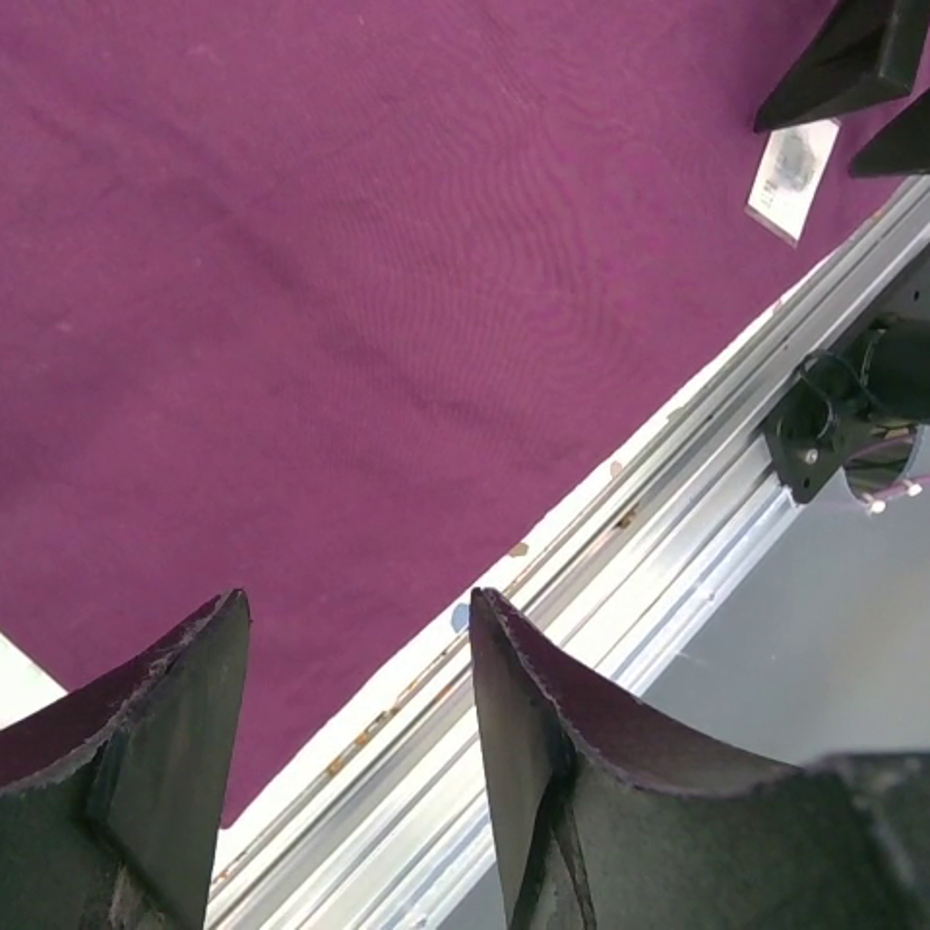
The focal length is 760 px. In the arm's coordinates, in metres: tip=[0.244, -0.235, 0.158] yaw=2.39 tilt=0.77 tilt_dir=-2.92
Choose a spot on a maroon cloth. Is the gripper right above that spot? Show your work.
Maroon cloth: pixel (171, 301)
Where the gripper would land: (180, 458)
Offset right in the image ≈ 0.000 m
Offset up in the image ≈ 0.054 m
Image right, in the arm's axes = (cos(yaw), sin(yaw)) = (cos(2.39), sin(2.39)) = (-0.731, 0.683)
Image up, in the arm's axes = (-sin(yaw), cos(yaw)) = (-0.683, -0.731)
Move = offset right · image right + offset up · image up = 0.000 · (-0.731, 0.683) + 0.054 · (-0.683, -0.731) = (-0.037, -0.039) m
New position = tip + move = (0.244, -0.235) + (-0.037, -0.039) = (0.207, -0.274) m
Distance to move = √((-0.037)² + (-0.039)²) = 0.054 m
Lined up (within 0.02 m)? 0.054 ≥ 0.02, so no
